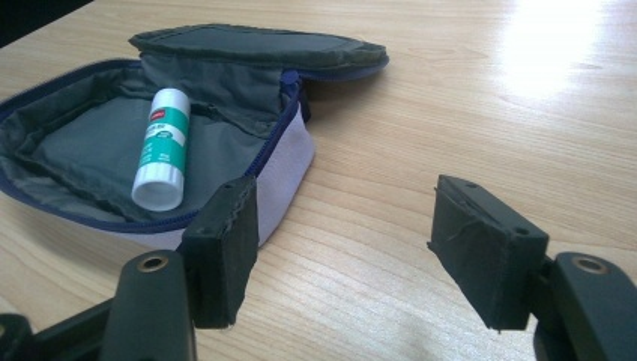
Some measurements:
(1) closer to camera: point 624,115 or point 553,27?
Solution: It's point 624,115.
(2) For the log: distance between point 624,115 and point 193,59? [metres]
Solution: About 0.290 m.
(3) What's farther from the viewpoint: point 562,208 or point 490,116?
Solution: Point 490,116 is the more distant one.
(4) Can you see whether point 293,175 or point 193,59 is farther from the camera?
Solution: That's point 193,59.
(5) How far does the camera sit from point 163,86? [metres]
Solution: Close to 0.272 m.
